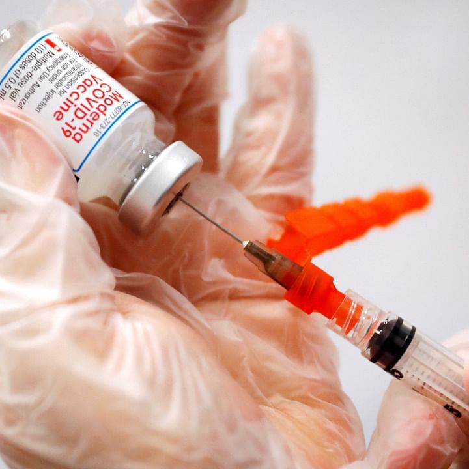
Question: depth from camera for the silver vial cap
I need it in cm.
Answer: 14.2 centimetres

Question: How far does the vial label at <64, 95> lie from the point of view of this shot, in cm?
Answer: 14.1 centimetres

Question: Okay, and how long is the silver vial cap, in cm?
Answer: 2.0 centimetres

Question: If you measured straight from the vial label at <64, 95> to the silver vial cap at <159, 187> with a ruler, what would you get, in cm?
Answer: 2.5 centimetres

